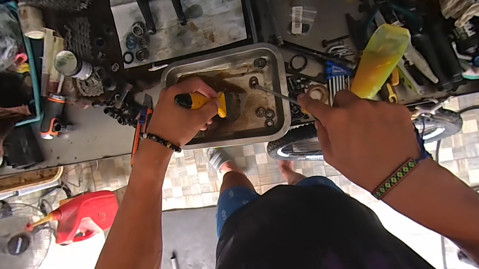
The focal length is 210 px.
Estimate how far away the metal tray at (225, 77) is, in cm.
44.3
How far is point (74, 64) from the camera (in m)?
0.47
